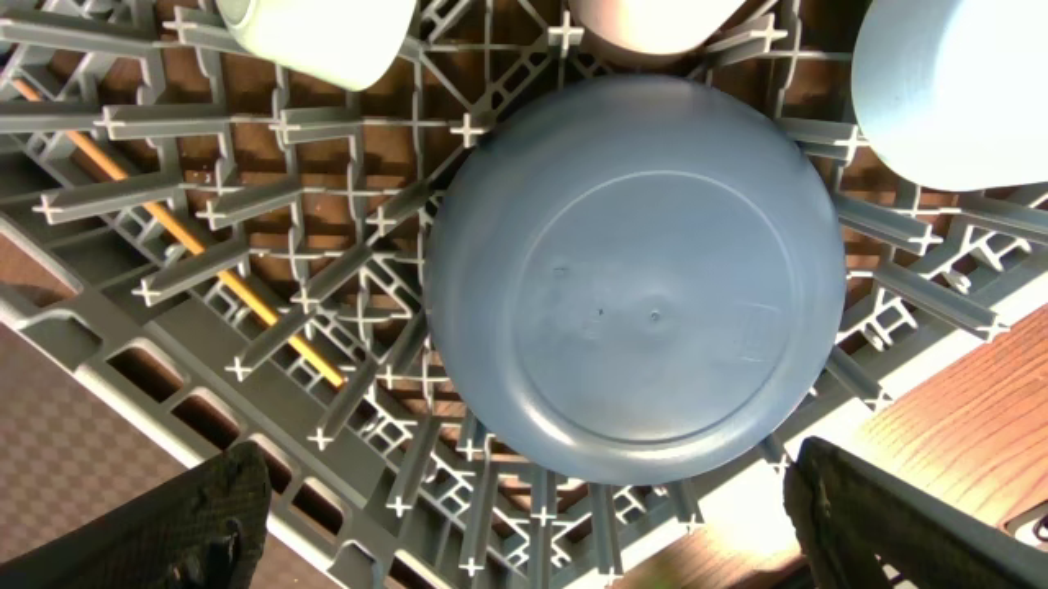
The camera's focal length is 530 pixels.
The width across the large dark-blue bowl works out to 179 millimeters.
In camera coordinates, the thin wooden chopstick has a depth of 311 millimeters.
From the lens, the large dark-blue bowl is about 214 millimeters away.
